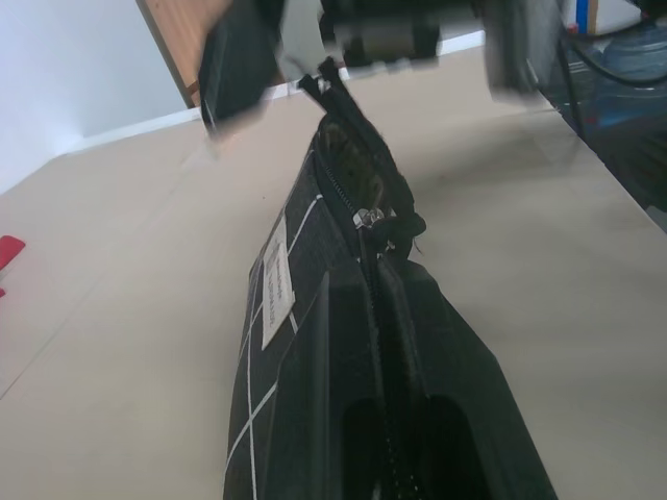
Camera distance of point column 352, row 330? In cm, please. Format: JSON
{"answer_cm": 6.7}
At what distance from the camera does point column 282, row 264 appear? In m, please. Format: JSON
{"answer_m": 0.149}
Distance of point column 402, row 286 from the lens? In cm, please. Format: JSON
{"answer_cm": 7.5}
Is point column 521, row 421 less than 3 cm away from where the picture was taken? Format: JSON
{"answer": false}
